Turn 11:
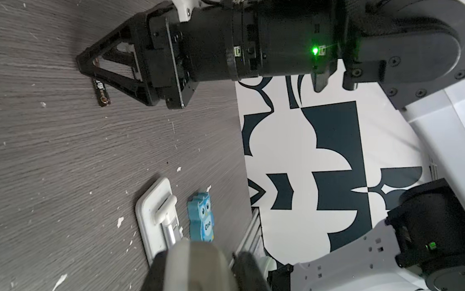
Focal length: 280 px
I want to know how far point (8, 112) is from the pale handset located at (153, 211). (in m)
0.180 m
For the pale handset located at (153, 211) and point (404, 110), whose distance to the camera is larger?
The pale handset located at (153, 211)
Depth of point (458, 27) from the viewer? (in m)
0.172 m
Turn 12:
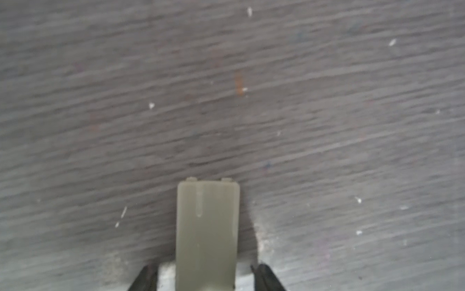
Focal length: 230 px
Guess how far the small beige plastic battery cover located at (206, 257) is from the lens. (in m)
0.086 m
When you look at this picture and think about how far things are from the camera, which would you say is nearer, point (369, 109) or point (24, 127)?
Point (24, 127)
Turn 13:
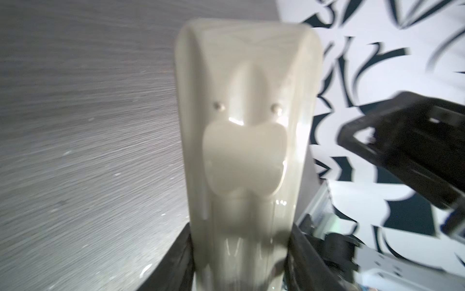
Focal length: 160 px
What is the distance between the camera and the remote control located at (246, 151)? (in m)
0.056 m
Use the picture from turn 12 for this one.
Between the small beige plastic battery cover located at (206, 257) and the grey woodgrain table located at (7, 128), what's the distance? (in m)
0.082 m
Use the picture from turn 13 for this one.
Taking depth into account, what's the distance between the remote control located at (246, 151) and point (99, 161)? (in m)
0.229 m
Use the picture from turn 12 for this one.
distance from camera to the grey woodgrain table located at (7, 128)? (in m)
0.070 m
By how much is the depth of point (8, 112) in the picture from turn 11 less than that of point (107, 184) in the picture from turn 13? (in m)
0.031 m
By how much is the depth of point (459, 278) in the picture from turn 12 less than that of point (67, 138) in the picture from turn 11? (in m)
0.093 m
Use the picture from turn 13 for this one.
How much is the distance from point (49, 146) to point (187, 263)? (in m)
0.213 m
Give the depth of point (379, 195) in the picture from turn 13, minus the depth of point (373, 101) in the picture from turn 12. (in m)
0.478 m
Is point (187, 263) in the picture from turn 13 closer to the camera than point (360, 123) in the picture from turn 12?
Yes
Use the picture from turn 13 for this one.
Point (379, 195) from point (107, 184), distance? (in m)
0.769 m
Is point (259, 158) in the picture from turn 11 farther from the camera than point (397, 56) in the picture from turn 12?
Yes
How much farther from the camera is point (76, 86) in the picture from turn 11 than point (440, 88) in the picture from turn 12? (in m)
0.130 m
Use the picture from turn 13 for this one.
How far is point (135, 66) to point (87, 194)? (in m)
0.172 m
